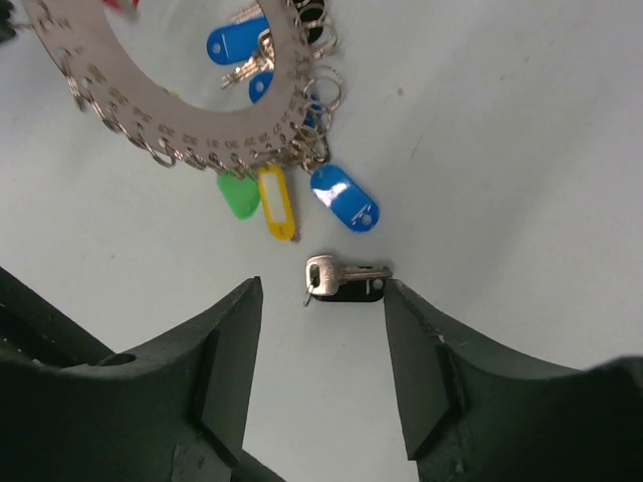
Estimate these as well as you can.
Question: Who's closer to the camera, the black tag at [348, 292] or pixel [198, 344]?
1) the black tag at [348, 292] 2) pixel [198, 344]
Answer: 2) pixel [198, 344]

